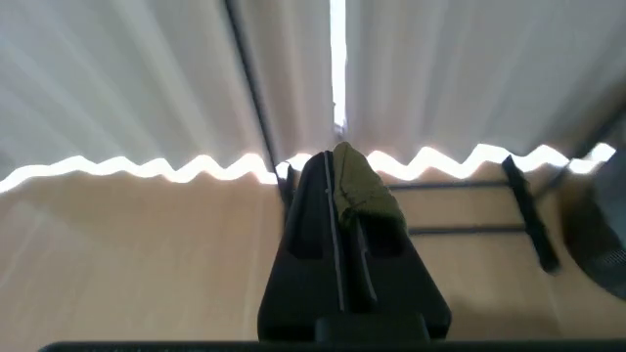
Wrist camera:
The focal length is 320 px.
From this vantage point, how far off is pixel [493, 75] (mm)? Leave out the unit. 773
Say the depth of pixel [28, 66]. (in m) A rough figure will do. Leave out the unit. 0.83
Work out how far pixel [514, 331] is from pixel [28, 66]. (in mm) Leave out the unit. 1416
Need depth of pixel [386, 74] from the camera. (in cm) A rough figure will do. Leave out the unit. 82
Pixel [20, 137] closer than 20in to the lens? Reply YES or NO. NO
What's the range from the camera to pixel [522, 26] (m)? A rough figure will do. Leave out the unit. 0.67
